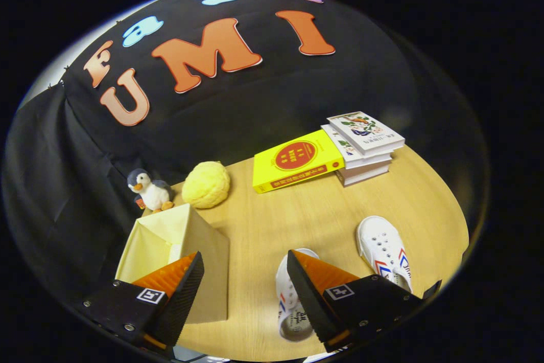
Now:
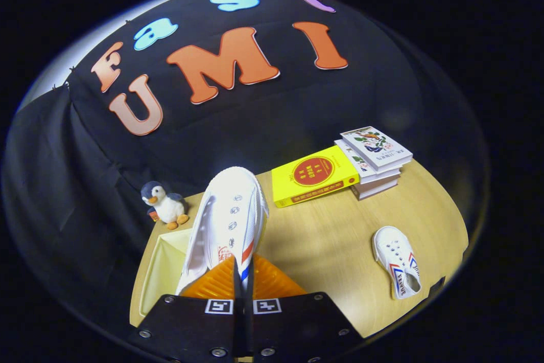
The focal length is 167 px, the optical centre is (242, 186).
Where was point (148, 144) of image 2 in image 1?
[137, 134]
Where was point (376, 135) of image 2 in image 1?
[365, 119]
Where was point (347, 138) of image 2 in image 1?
[334, 122]
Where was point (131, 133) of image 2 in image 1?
[120, 124]
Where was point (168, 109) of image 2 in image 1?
[154, 99]
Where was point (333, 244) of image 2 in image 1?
[312, 232]
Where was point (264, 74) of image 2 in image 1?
[246, 61]
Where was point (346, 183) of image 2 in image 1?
[329, 168]
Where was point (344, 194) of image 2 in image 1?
[328, 180]
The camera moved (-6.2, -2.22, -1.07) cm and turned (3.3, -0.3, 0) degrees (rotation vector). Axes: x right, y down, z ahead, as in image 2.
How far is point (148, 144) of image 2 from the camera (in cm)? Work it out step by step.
Same point in image 1: (137, 134)
Lens distortion: too large to triangulate
Depth by eye: about 74.7 cm
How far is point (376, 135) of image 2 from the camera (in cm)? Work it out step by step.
Same point in image 1: (365, 119)
Lens distortion: too large to triangulate
Depth by eye: about 43.3 cm
